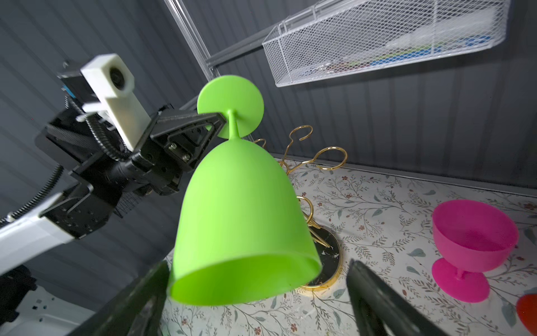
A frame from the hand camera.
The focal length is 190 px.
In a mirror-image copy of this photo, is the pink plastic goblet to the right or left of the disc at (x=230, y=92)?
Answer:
left
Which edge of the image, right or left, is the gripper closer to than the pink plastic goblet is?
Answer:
left
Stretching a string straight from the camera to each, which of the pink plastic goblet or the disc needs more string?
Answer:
the pink plastic goblet
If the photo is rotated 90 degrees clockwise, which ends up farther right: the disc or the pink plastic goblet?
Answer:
the disc
